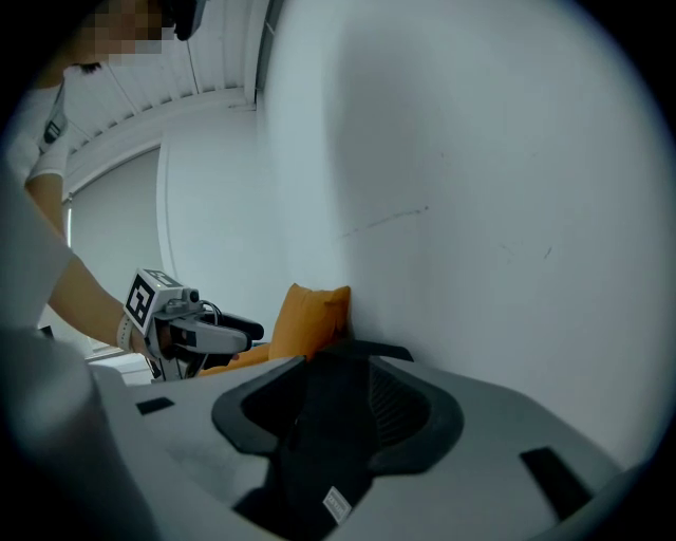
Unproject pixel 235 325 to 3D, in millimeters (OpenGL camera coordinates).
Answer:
(-164, -88, -220)

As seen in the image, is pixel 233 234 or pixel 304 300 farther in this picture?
pixel 233 234

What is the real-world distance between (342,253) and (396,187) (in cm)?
18.5

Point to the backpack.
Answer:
(322,455)

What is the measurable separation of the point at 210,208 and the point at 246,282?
0.67 meters

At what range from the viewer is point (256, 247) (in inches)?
46.41

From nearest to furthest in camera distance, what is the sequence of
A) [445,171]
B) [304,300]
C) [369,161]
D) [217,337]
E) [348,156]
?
1. [445,171]
2. [217,337]
3. [369,161]
4. [348,156]
5. [304,300]

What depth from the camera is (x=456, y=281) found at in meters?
0.13

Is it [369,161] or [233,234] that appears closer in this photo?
[369,161]

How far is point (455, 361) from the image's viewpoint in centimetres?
13.7

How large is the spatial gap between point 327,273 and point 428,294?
302mm

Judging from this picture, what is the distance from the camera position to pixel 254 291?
3.900 ft

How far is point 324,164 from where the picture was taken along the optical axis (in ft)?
1.02

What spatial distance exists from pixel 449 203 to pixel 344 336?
0.35 meters

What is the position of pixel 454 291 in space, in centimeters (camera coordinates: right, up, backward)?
(11.1, -2.0, -13.3)

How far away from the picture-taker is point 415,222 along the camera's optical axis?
0.16 m

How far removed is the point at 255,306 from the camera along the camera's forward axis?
1196 millimetres

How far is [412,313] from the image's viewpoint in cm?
19.1
